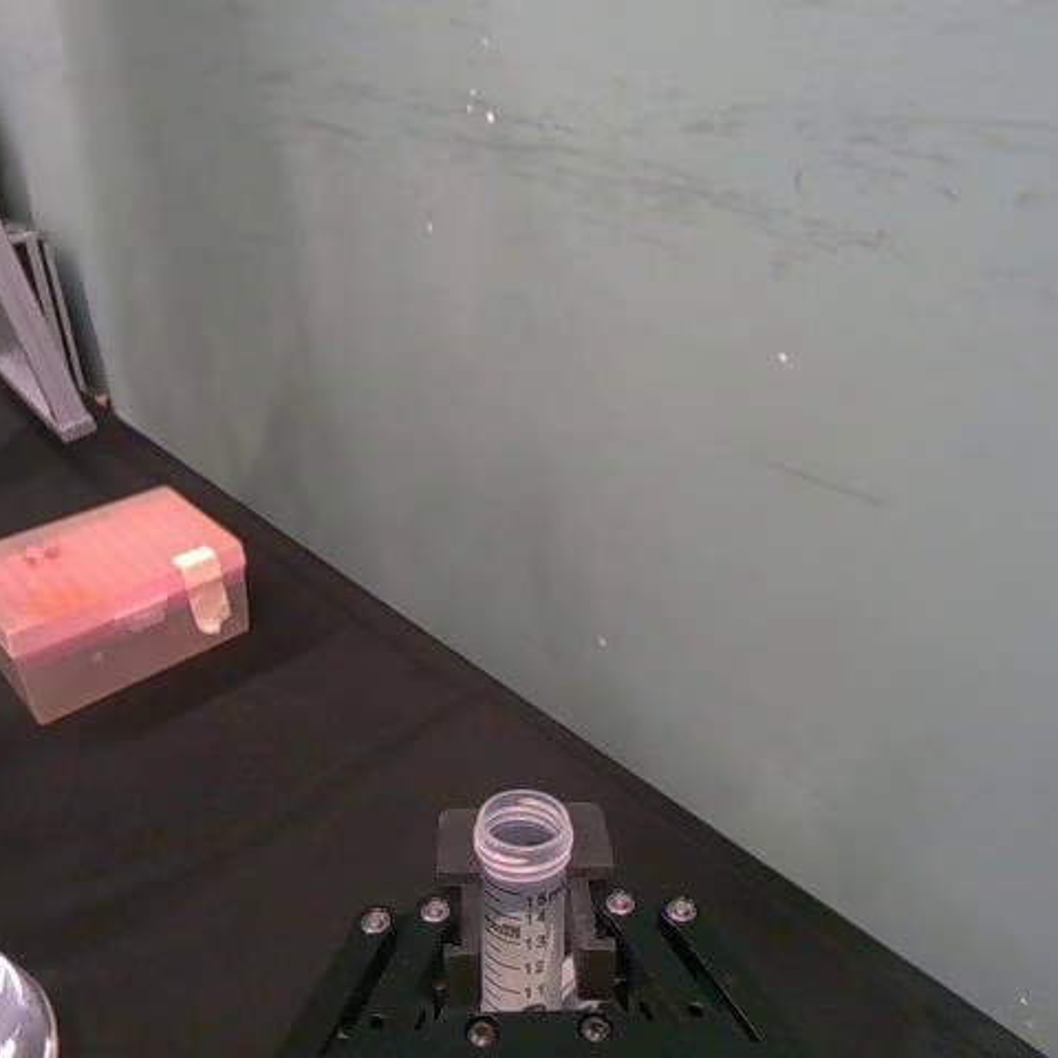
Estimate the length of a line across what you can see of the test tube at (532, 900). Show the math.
True size ~ 1.3 cm
Opposite edges: (483, 900), (563, 900)
Apparent size = 563 - 483 = 80 px
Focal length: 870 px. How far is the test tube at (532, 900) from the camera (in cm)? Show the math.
Distance from the camera = focal length * true size / apparent size = 870 * 1.3 / 80 = 14.1 cm
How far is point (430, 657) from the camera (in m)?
0.449
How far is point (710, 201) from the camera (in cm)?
63.1
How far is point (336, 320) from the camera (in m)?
1.010
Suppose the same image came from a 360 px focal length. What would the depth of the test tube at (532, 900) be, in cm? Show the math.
Distance from the camera = focal length * true size / apparent size = 360 * 1.3 / 80 = 5.8 cm
